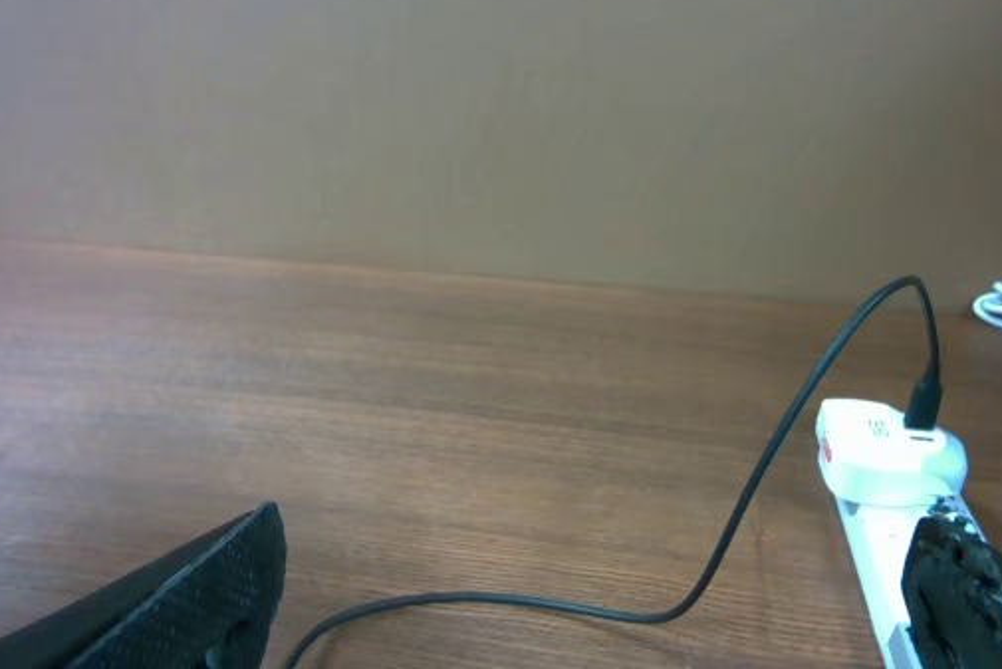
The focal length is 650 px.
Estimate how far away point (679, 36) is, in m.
0.54
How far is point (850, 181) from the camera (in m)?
0.58
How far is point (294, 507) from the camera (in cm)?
34.8
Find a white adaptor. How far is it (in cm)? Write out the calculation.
Location: (891, 467)
Edge pixels: (848, 541), (962, 503)
Apparent size = sqrt((962 - 848)^2 + (541 - 503)^2) = 120 px
Physical size: about 6.4 cm
Depth = focal length * physical size / apparent size = 650 * 6.4 / 120 = 34.7 cm
